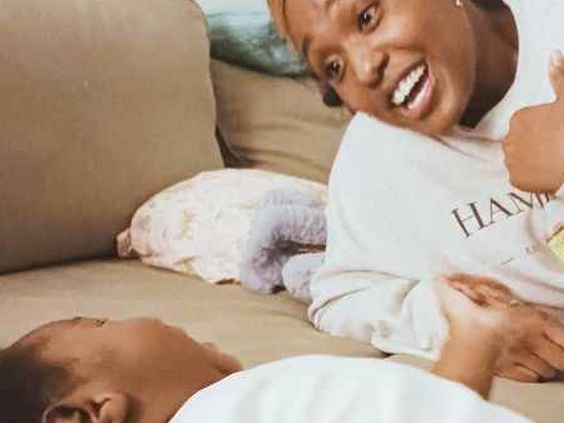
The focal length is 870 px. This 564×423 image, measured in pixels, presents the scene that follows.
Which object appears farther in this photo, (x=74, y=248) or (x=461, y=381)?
(x=74, y=248)

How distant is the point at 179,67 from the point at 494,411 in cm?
92

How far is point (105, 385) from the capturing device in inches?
25.5

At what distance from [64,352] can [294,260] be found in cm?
50

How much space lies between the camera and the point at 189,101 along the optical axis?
4.43ft

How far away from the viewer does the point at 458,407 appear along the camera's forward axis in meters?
0.55

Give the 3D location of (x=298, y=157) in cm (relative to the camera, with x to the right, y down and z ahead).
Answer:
(3, -9, 149)

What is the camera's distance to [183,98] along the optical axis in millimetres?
1338

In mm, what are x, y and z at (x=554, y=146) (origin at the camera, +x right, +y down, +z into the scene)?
(232, -56, 733)

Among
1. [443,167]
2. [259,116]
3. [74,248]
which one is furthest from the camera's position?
[259,116]

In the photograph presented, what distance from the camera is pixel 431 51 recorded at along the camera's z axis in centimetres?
81

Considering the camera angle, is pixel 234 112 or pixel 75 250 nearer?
pixel 75 250

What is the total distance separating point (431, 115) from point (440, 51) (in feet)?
0.22

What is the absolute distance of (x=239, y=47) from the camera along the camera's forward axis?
153 centimetres

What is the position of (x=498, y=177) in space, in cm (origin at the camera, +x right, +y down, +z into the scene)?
(22, -3, 88)

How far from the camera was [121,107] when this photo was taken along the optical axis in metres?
1.24

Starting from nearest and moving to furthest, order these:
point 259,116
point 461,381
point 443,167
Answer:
point 461,381, point 443,167, point 259,116

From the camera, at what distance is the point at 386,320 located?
34.9 inches

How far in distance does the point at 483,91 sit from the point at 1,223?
2.01 ft

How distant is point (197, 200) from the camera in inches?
48.3

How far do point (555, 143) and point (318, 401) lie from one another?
0.33 meters

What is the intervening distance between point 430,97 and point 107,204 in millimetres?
545

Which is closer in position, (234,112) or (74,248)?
(74,248)
